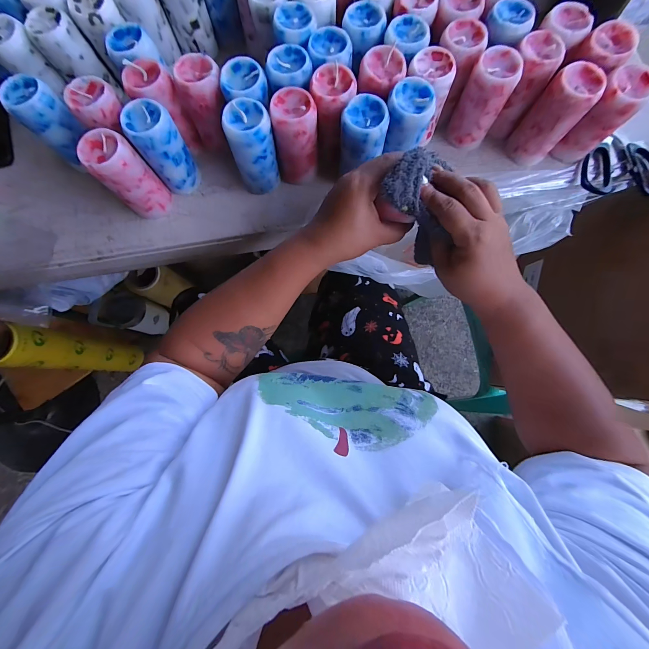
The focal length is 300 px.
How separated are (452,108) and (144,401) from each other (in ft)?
1.598

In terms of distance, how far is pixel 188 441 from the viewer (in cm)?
21.4

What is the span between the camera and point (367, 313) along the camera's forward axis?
0.508m

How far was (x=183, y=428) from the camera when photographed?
0.231 metres

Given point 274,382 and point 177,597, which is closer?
point 177,597

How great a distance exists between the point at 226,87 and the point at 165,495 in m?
0.384

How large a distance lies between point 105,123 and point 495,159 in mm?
479

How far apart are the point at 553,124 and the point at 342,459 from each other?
0.431 metres

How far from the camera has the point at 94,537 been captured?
15.5 centimetres

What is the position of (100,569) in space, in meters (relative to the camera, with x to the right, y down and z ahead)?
(-0.110, 0.121, 0.147)

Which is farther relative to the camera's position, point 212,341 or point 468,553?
point 212,341

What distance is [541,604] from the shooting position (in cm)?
13.2

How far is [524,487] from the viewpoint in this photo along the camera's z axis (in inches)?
8.39

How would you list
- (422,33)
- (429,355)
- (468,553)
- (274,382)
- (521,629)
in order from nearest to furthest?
(521,629) → (468,553) → (274,382) → (422,33) → (429,355)

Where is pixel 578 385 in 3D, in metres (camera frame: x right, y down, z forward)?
(0.236, 0.057, 0.278)

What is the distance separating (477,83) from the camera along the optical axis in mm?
332

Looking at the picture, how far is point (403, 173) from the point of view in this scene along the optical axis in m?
0.258

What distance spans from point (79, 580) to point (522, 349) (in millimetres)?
355

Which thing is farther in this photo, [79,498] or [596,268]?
[596,268]

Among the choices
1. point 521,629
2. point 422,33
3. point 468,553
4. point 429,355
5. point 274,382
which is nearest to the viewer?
point 521,629

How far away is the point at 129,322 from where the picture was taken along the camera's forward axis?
2.799 feet

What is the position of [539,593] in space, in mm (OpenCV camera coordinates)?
(98, 123, 136)

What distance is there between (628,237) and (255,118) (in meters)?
0.517
